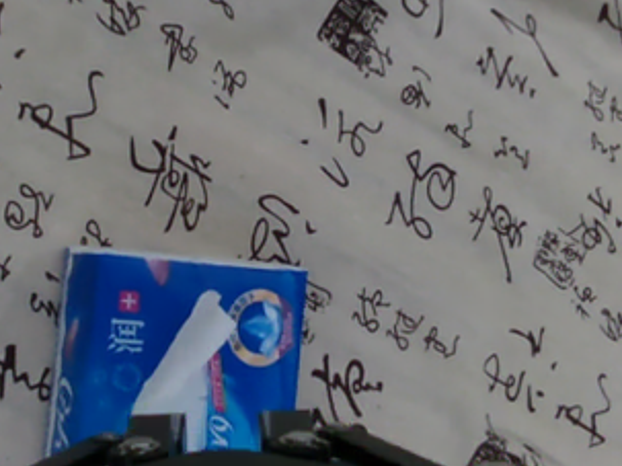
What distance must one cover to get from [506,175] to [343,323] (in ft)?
0.387

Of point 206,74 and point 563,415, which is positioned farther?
point 563,415

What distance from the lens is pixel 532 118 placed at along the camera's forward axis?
49.1 cm

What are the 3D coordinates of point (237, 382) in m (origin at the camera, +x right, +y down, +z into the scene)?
(-0.029, 0.058, 0.361)

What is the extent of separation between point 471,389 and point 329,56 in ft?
0.584

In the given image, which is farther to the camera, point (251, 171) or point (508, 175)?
point (508, 175)

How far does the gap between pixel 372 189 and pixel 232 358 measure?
0.126 m

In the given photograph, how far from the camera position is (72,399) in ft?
1.139

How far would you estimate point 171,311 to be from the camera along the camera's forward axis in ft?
1.146

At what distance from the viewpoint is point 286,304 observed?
0.375 meters

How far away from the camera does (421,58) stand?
0.460m

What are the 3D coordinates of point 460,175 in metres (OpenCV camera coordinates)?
(0.074, -0.029, 0.470)

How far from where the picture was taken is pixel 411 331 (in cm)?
45.6

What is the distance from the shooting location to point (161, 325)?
1.137 ft

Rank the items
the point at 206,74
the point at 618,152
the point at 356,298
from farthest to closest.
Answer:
the point at 618,152, the point at 356,298, the point at 206,74

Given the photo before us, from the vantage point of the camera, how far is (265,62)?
420 mm

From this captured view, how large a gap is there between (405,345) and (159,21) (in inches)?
7.59

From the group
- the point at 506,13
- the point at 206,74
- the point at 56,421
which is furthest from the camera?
the point at 506,13

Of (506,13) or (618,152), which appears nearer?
(506,13)

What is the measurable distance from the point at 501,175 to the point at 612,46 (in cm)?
10.2

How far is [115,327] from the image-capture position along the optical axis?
0.341m

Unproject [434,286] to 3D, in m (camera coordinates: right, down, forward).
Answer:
(0.060, 0.026, 0.462)

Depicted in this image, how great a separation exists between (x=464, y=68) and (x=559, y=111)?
0.203 ft
